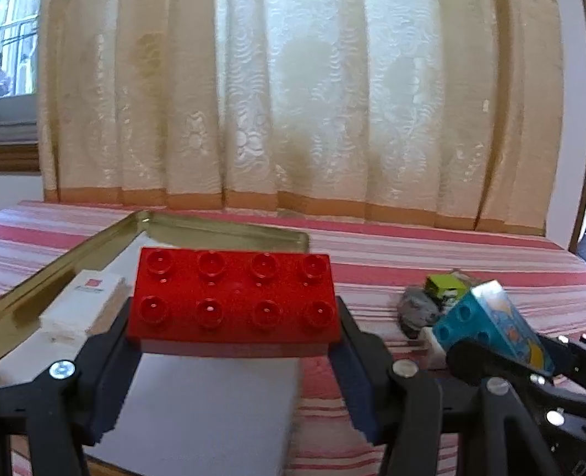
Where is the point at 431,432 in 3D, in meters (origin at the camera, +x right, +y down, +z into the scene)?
(0.031, 0.041, 0.059)

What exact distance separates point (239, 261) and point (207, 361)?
147 mm

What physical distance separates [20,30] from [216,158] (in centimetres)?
65.3

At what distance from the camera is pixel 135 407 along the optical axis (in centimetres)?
16.5

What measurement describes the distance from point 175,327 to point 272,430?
4.79 inches

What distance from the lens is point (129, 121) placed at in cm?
46.3

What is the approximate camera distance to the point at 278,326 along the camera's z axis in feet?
0.31

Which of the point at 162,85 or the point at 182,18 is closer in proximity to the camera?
the point at 182,18

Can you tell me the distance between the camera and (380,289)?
369mm

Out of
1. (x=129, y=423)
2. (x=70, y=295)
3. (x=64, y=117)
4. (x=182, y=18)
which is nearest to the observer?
(x=129, y=423)

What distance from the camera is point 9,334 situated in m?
0.16

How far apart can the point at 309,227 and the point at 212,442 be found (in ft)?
1.33

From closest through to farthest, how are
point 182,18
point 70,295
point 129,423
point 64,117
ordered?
point 129,423 < point 70,295 < point 182,18 < point 64,117

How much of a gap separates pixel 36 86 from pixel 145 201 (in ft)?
0.96

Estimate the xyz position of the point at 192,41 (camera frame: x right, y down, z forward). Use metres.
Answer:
(-0.141, -0.296, 0.425)

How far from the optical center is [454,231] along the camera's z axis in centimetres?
61.2

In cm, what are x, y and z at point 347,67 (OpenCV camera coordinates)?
(9.2, -25.9, 46.7)

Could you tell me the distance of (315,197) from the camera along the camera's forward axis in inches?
22.31

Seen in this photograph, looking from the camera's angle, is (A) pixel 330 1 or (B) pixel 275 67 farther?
(B) pixel 275 67

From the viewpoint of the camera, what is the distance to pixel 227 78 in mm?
455

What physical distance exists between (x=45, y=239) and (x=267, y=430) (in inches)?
14.77

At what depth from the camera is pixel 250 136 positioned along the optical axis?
499mm
